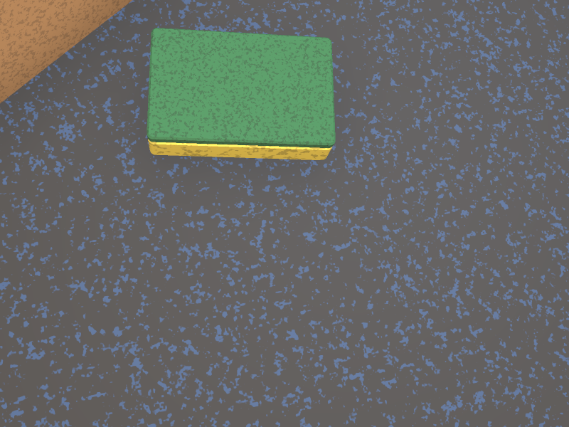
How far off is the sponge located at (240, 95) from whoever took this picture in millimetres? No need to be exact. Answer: 340 mm.
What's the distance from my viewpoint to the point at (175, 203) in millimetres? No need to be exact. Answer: 346 mm.
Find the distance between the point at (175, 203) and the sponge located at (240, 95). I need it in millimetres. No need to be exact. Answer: 68 mm.
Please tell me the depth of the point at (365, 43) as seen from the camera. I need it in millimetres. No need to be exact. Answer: 388 mm.
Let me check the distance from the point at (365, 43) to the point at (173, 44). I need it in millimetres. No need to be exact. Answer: 118 mm.
